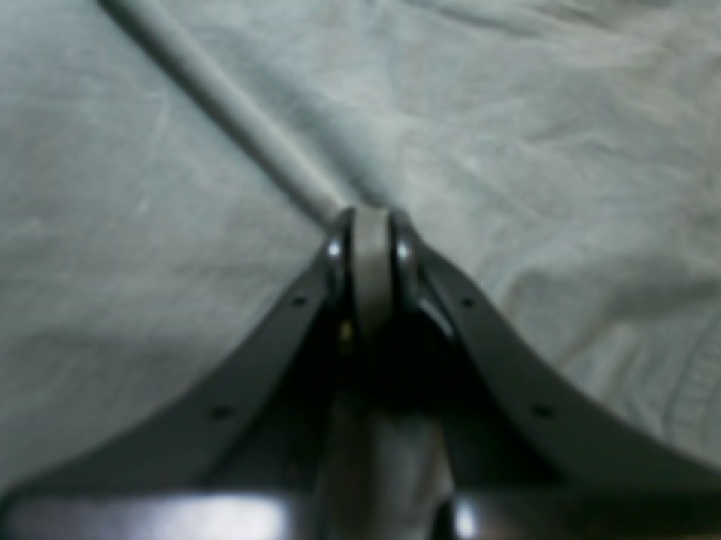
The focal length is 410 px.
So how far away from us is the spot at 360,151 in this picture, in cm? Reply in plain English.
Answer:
Looking through the camera, the spot at 360,151 is about 14 centimeters away.
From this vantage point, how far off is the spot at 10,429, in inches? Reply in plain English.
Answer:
Measured from the camera, the spot at 10,429 is 4 inches away.
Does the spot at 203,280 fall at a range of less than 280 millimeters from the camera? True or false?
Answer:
True.
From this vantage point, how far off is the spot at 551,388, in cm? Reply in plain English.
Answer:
From the lens, the spot at 551,388 is about 6 centimeters away.
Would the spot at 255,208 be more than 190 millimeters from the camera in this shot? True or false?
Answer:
False.
